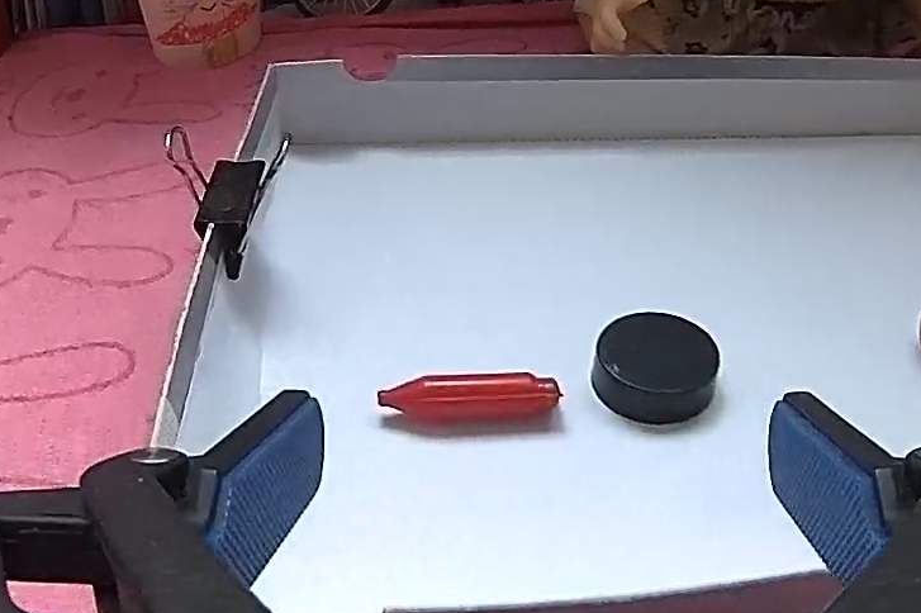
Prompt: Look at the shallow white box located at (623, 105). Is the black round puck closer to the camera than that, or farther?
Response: closer

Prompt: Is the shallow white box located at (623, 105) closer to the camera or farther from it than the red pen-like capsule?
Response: farther

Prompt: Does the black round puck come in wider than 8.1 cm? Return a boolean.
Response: False

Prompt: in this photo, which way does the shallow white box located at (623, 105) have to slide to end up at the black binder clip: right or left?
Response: left

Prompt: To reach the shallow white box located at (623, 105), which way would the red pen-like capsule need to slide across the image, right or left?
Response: right

